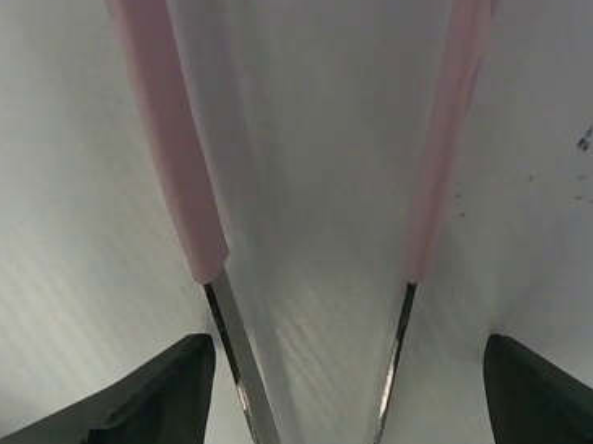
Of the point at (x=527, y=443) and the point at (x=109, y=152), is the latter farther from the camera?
Yes.

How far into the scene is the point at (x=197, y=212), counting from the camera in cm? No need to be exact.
14 centimetres.

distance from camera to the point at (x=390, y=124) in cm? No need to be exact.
13 centimetres.

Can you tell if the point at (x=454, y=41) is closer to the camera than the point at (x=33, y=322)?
Yes.

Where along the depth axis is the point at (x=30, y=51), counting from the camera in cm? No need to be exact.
14 centimetres.

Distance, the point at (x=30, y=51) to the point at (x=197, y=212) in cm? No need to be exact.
5 centimetres.

